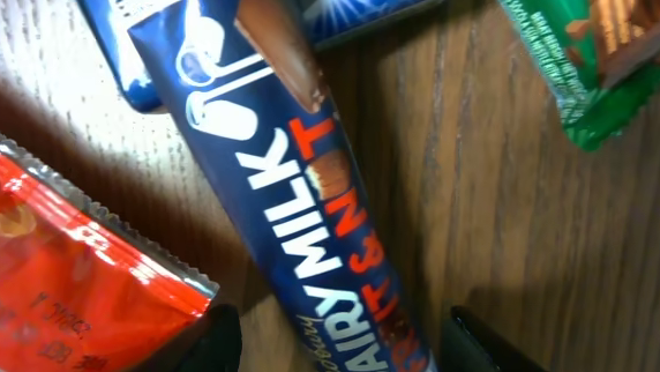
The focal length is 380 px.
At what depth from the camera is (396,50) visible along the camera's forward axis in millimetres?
97

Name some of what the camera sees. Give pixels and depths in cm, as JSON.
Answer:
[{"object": "green packet", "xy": [595, 53], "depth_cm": 7.6}, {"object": "red packet", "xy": [59, 273], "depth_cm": 8.4}, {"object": "blue Dairy Milk chocolate bar", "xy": [313, 215], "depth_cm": 7.6}]

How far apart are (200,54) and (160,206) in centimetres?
6.0

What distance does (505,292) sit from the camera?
0.354 ft

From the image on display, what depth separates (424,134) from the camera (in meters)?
0.101

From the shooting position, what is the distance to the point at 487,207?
0.339 ft

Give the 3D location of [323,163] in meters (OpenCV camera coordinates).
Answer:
(-0.001, -0.004, 0.074)

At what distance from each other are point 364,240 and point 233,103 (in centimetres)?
3.8

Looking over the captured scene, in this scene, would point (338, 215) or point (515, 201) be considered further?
point (515, 201)

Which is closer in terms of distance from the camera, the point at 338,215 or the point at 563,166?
the point at 338,215

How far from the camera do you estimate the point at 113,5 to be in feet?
0.238

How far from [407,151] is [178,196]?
6.7 centimetres

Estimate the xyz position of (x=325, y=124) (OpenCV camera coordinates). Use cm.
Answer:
(-0.1, -1.2, 7.3)

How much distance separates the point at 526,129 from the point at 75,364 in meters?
0.123

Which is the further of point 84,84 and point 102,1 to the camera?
point 84,84

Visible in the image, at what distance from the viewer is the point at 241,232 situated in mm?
81

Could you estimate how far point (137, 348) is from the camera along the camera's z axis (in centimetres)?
8.6

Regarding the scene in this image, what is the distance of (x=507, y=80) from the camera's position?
0.316 ft
